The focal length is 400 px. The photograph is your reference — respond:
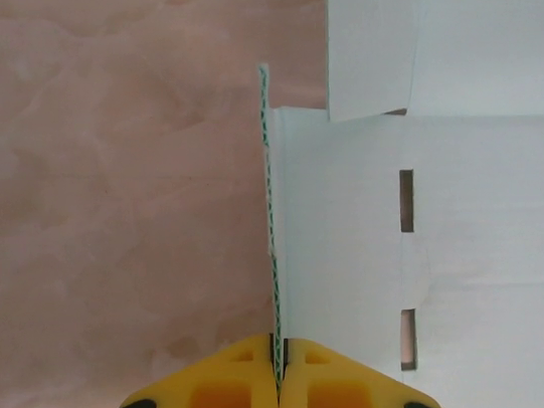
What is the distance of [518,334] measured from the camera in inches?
4.99

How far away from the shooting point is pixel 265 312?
130mm

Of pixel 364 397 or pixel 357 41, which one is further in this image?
pixel 357 41

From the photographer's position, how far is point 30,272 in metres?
0.130

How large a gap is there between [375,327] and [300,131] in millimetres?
69

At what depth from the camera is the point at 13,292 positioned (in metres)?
0.129

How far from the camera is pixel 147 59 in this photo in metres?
0.139

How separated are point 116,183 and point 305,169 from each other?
64 millimetres

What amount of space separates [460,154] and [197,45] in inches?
3.83

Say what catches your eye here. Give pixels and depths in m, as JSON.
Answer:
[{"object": "blank", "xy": [485, 232], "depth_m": 0.129}]

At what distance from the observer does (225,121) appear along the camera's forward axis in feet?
0.449

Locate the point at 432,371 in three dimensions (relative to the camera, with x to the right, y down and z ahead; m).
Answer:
(0.052, 0.055, 0.126)

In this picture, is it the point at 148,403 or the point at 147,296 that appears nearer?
the point at 148,403

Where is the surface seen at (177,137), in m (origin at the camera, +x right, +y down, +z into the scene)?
(-0.032, -0.023, 0.136)

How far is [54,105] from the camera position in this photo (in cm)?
13.7

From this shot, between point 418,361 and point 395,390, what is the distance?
69 mm

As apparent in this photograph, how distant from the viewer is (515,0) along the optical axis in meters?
0.132
